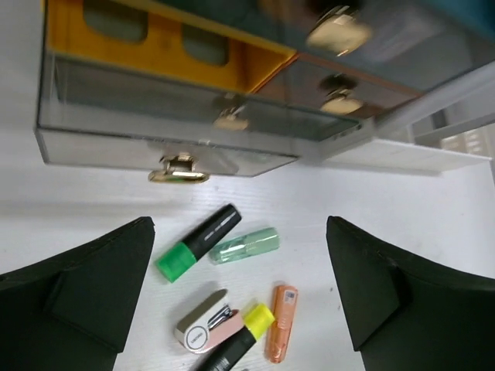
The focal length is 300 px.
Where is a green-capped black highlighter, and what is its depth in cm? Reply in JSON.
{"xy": [198, 243], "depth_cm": 30.7}
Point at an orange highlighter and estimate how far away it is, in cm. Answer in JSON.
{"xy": [284, 294], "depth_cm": 35.2}
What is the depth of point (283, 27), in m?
0.203
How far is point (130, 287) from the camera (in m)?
0.120
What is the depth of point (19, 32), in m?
0.274
